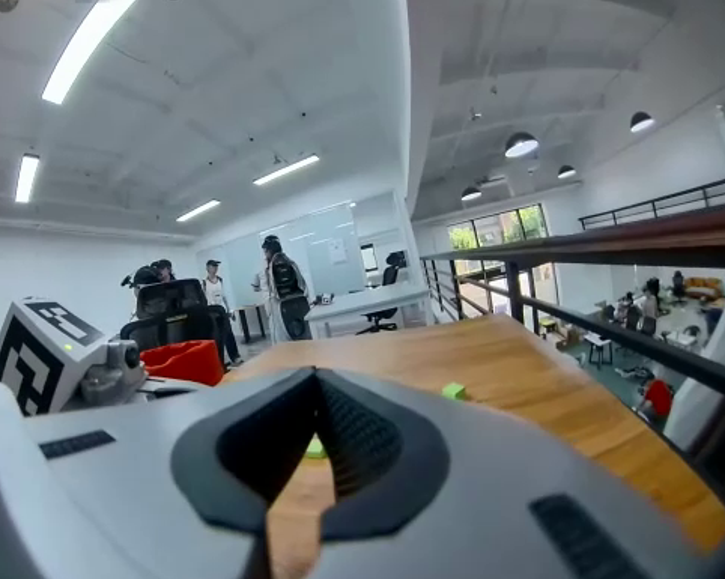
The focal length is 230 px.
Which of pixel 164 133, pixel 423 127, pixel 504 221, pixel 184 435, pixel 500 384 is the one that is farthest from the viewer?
pixel 504 221

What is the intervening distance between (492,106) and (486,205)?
8.827 ft

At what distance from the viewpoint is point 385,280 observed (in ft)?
9.76

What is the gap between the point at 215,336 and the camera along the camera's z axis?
0.98 meters

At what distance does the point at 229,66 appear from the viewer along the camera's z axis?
159.0cm

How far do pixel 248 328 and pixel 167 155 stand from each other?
12.664ft

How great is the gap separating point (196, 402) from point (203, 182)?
5.38 meters

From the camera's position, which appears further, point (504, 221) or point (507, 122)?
point (504, 221)

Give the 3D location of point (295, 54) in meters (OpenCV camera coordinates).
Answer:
(-0.666, -2.763, 1.771)

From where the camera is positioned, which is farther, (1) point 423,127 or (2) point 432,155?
(2) point 432,155

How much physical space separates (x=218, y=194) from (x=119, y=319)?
138.89 inches

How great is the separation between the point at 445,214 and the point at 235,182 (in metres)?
5.17

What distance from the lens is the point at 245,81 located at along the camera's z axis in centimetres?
190.6

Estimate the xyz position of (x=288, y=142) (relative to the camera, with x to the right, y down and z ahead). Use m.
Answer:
(-1.281, -2.677, 3.437)

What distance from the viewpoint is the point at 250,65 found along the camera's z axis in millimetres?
1689

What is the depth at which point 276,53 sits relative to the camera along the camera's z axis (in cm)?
165.6

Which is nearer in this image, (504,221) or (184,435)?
(184,435)

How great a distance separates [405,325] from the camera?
8.927 feet

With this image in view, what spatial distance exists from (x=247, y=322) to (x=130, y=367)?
202.48 inches

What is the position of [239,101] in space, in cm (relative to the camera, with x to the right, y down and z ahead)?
(-159.6, -257.9, 218.0)

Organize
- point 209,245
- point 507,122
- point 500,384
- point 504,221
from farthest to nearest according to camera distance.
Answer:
point 504,221 → point 209,245 → point 507,122 → point 500,384

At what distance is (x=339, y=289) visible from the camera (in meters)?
4.43

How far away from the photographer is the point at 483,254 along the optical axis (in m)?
1.17
